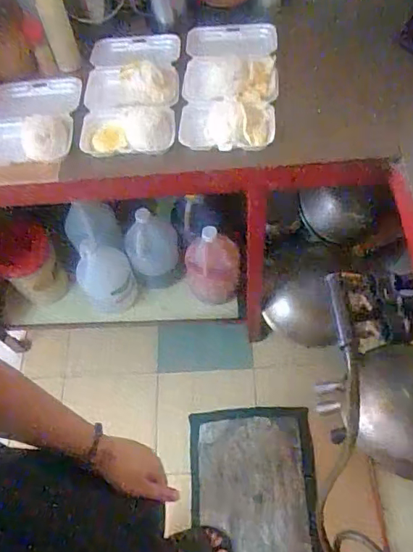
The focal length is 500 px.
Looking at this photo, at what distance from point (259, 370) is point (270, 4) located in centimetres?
102.8

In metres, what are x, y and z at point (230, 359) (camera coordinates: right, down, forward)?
(0.075, 0.266, 1.592)

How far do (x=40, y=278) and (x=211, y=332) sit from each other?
1.787 ft

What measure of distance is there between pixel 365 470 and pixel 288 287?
21.32 inches

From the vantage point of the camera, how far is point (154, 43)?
1095 mm

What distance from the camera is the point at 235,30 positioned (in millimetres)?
1069

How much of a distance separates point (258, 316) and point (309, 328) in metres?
0.160

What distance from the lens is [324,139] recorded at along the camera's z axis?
1.427 m

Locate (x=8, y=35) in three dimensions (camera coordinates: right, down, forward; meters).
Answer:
(-0.413, -0.501, 1.038)

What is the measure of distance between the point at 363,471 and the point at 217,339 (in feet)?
1.832

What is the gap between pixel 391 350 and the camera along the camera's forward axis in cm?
132.8

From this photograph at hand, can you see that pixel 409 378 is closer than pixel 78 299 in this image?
Yes

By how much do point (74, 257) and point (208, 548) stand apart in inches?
35.03

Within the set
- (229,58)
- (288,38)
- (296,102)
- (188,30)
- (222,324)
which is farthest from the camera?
(222,324)

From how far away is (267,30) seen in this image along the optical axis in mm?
1053

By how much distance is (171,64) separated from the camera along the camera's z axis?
1.029 metres

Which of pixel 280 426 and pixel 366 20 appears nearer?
pixel 366 20

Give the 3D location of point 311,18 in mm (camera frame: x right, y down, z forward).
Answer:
(254, -624, 1205)

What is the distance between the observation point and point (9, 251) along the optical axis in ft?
4.712

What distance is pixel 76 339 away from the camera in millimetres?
1610

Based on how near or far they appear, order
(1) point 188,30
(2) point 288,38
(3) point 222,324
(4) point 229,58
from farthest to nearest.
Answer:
1. (3) point 222,324
2. (2) point 288,38
3. (1) point 188,30
4. (4) point 229,58

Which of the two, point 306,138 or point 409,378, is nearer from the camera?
point 409,378

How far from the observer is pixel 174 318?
5.201 feet
